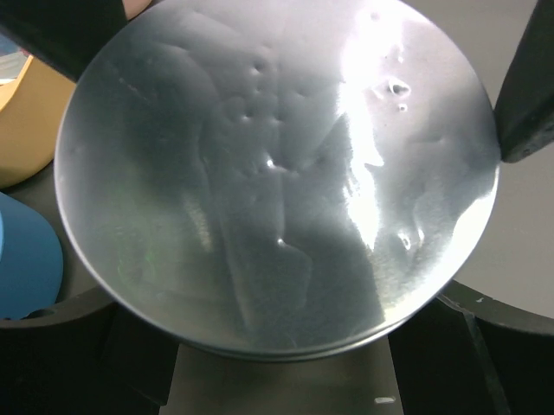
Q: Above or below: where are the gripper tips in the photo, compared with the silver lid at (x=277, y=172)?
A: The gripper tips appear below the silver lid at (x=277, y=172) in the photo.
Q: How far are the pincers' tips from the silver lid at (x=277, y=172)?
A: The silver lid at (x=277, y=172) is 90 mm away.
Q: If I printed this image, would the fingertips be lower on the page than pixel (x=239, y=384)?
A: No.
